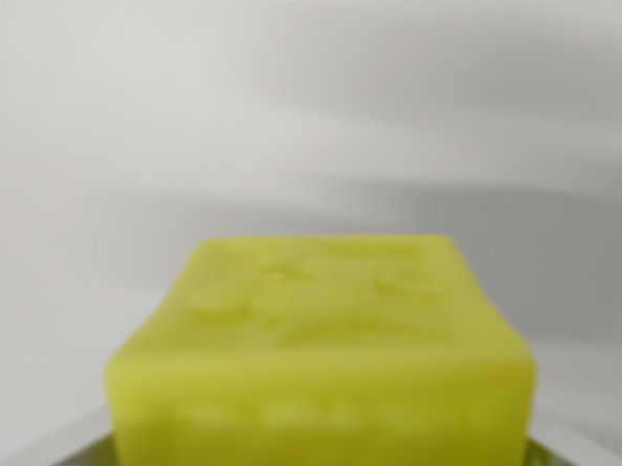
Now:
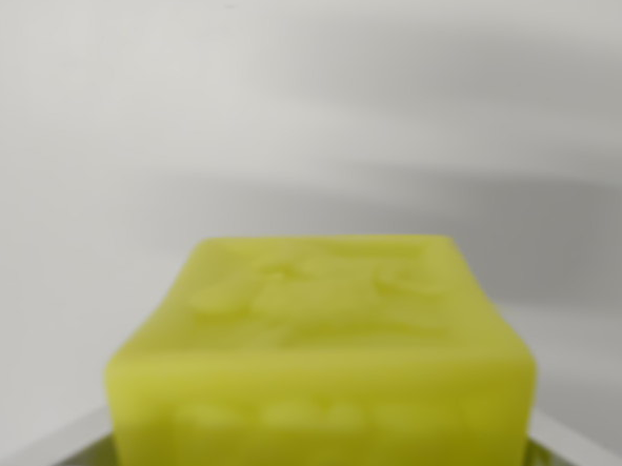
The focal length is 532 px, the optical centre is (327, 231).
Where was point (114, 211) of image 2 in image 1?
[68, 241]
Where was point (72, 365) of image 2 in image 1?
[23, 421]
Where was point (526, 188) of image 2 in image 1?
[569, 212]
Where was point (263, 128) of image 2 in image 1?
[249, 140]
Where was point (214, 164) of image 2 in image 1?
[189, 184]
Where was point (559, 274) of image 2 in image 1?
[606, 313]
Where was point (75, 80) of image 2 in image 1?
[16, 82]
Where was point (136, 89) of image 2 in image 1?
[91, 93]
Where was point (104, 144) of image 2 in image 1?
[54, 160]
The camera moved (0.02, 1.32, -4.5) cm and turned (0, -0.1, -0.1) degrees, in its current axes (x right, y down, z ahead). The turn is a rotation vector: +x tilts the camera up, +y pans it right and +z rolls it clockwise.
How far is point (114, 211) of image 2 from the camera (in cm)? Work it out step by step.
Same point in image 1: (68, 241)
Lens distortion: small
Corrected for the turn = (68, 241) rotated by (0, 0.1, 0.1) degrees = (69, 241)
Parallax in x = 69 − 114 = -45 px
Pixels from centre = 69 − 327 = -258 px
Depth = (focal length × move right − pixels from centre × move ahead) / parallax = (532 × 0.02 − (-258) × (-4.5)) / (-45) = (10.64 − 1161) / (-45) = -1150.36 / (-45) = 25.6 cm
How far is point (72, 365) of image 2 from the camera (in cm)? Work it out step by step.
Same point in image 1: (23, 421)
Lens distortion: small
Corrected for the turn = (23, 421) rotated by (0, 0.1, 0.1) degrees = (24, 420)
Parallax in y = 420 − 365 = 55 px
Pixels from centre = 420 − 231 = 189 px
Depth = (focal length × move down − pixels from centre × move ahead) / parallax = (532 × 1.32 − 189 × (-4.5)) / 55 = (702.24 − (-850.5)) / 55 = 1552.74 / 55 = 28.2 cm
